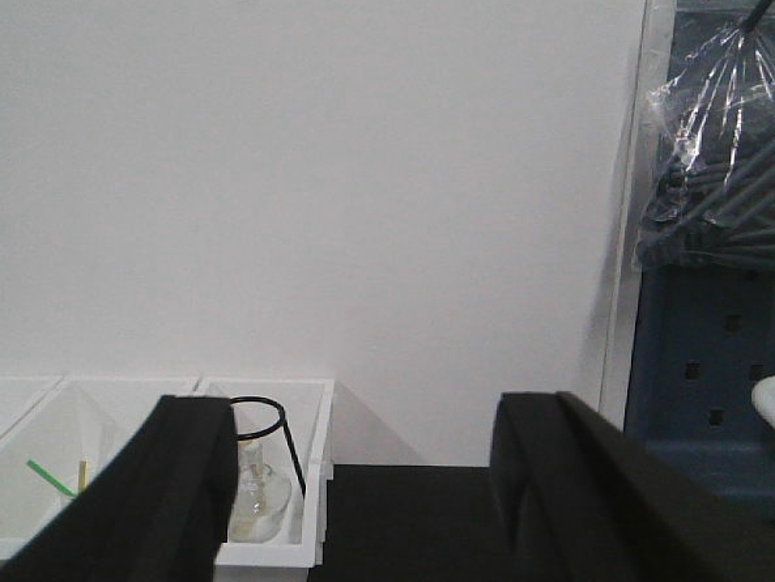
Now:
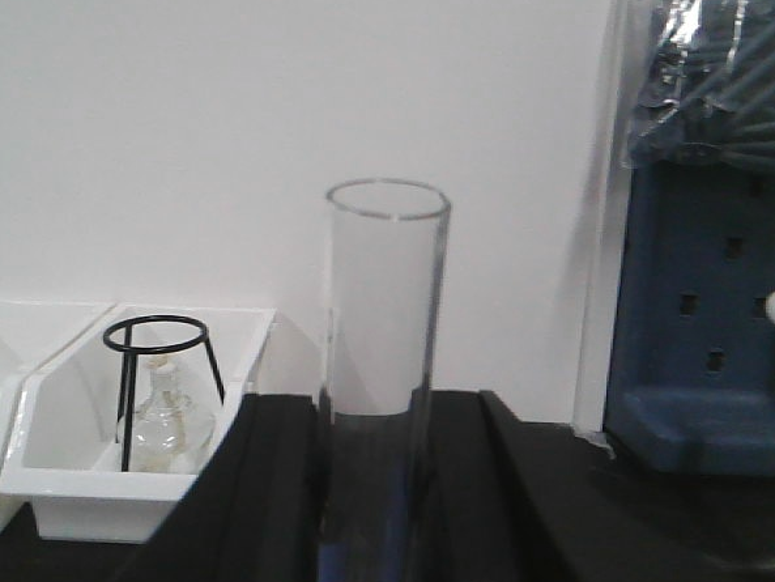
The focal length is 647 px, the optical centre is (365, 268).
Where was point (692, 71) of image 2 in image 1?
[692, 192]
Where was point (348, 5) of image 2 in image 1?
[394, 127]
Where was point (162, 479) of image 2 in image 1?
[267, 549]
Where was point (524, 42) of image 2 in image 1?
[547, 152]
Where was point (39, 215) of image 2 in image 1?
[134, 305]
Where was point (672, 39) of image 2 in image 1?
[676, 165]
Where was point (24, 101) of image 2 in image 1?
[120, 213]
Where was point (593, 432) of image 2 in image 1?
hidden
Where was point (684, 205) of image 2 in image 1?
[688, 290]
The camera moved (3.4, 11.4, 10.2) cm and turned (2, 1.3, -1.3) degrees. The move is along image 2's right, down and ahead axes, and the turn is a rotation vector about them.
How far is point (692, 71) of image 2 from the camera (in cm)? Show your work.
Same point in image 1: (692, 192)
Lens distortion: small
With the camera's turn undone = (692, 192) rotated by (-2, -1.3, 1.3) degrees = (674, 223)
Disparity in y = 223 - 71 = 152 px
Pixels from centre = 223 - 268 = -45 px
Depth = (focal length * move down - pixels from centre * move ahead) / disparity = (647 * 11.4 - (-45) * 10.2) / 152 = (7375.8 - (-459)) / 152 = 7834.8 / 152 = 51.5 cm
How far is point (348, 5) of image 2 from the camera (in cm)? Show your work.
Same point in image 1: (394, 127)
Lens distortion: small
With the camera's turn undone = (394, 127) rotated by (-2, -1.3, 1.3) degrees = (382, 151)
Disparity in y = 151 - 5 = 146 px
Pixels from centre = 151 - 268 = -117 px
Depth = (focal length * move down - pixels from centre * move ahead) / disparity = (647 * 11.4 - (-117) * 10.2) / 146 = (7375.8 - (-1193.4)) / 146 = 8569.2 / 146 = 58.7 cm
